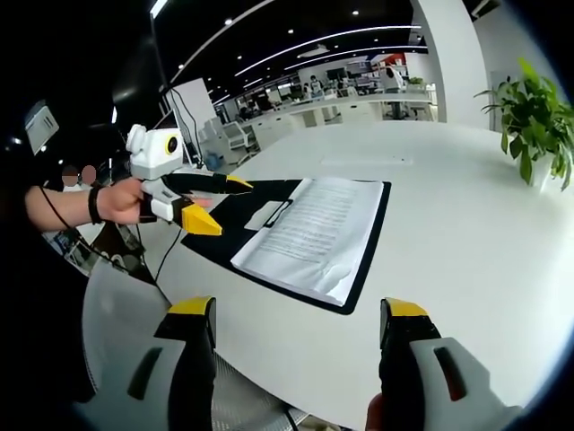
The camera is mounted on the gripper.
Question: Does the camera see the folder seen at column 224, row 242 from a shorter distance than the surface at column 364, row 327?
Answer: No.

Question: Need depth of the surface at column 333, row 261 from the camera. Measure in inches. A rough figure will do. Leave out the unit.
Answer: 10

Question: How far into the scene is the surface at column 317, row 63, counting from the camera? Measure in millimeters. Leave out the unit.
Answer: 4162

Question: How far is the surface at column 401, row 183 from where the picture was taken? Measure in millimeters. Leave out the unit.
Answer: 384

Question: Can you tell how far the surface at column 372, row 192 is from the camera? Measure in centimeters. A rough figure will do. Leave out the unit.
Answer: 38

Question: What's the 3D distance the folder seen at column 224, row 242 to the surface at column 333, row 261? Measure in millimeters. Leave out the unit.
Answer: 257

